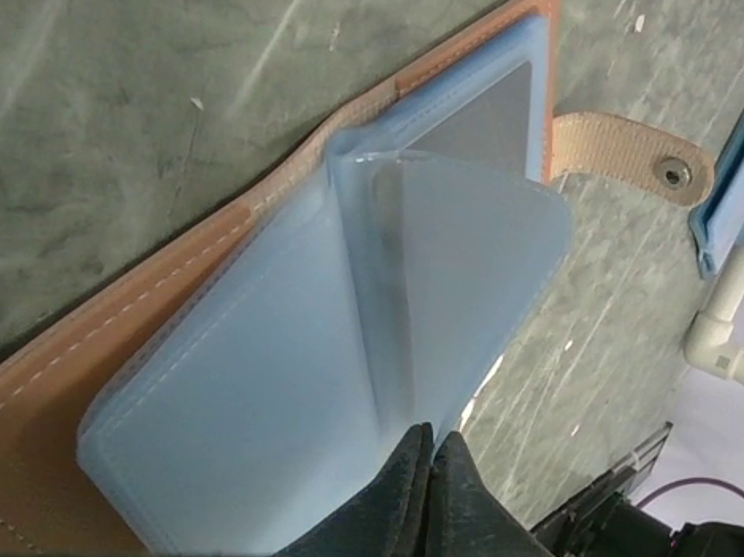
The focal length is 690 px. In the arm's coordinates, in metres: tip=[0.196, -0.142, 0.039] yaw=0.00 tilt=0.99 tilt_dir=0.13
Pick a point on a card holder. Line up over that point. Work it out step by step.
Card holder: at (18, 437)
Spot straight below the gripper: (338, 386)
Offset right in the picture ≈ -0.059 m
Offset up in the picture ≈ 0.040 m (as if seen from straight overhead; perspective puts the point's pixel below the landing spot)
Picture right, in the arm's axes = (cos(yaw), sin(yaw)) = (cos(0.00), sin(0.00)) = (1.000, 0.000)
Picture up, in the arm's axes = (-sin(yaw), cos(yaw)) = (0.000, 1.000)
Move = offset right × picture right + offset up × picture up = -0.059 × (1.000, 0.000) + 0.040 × (0.000, 1.000) = (-0.059, 0.040) m
Goal = tip + move = (0.196, -0.142) + (-0.059, 0.040) = (0.137, -0.102) m
Distance to move = √((-0.059)² + 0.040²) = 0.071 m
Lined up already (within 0.02 m)? 0.071 ≥ 0.02, so no
